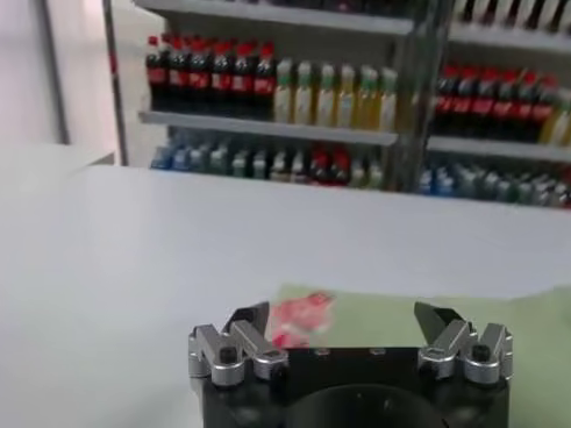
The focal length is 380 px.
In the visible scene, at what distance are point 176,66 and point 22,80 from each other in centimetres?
115.3

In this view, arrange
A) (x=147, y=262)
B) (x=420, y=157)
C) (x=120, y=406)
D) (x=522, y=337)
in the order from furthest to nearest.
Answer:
(x=420, y=157) > (x=147, y=262) > (x=522, y=337) > (x=120, y=406)

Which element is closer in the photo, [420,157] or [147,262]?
[147,262]

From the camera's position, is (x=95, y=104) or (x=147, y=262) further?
(x=95, y=104)

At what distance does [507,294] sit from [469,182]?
3.685 ft

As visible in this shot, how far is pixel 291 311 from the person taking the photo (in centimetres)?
30.2

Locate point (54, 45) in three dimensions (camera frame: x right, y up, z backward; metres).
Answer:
(-1.119, 0.816, -1.968)

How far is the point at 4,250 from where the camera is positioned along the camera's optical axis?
0.367m

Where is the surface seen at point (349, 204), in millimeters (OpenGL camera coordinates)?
(87, 13, -510)

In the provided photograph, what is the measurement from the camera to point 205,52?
1299 mm

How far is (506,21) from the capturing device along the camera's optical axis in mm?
1209

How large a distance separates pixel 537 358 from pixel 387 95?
45.42 inches

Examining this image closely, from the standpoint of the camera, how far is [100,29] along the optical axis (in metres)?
1.971

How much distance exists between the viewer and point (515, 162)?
1.544 meters

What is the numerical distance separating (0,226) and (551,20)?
154.8cm

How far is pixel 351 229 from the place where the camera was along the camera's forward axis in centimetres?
44.2

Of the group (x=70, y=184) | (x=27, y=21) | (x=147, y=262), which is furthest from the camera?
(x=27, y=21)

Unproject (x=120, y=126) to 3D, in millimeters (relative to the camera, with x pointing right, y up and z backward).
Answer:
(-527, 282, -1284)

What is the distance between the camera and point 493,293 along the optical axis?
1.107 feet

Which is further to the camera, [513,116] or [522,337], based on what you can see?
[513,116]

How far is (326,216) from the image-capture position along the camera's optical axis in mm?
471

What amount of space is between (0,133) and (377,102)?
1.933m

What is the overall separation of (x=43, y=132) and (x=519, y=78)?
7.262ft
